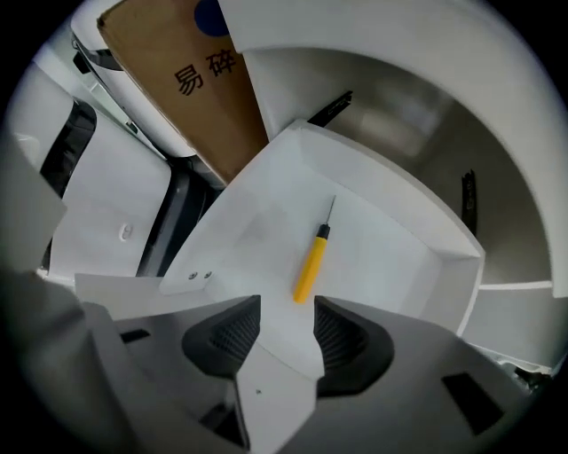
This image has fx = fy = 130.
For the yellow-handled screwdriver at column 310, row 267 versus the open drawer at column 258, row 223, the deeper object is the open drawer.
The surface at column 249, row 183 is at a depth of 159 mm.
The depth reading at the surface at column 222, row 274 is 199 mm.
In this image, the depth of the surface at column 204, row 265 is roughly 170 mm.
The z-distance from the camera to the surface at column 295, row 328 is 165 mm.
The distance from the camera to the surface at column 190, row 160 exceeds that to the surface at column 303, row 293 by 291 mm.
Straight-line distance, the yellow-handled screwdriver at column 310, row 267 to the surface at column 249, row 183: 135 mm.
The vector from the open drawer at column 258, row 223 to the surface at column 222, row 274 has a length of 103 mm.
